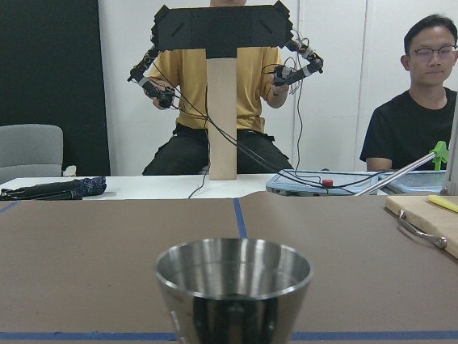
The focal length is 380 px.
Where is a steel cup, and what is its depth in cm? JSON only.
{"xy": [232, 305], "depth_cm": 17.6}
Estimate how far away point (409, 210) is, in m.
0.53
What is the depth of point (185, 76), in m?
1.65
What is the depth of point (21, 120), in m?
2.33
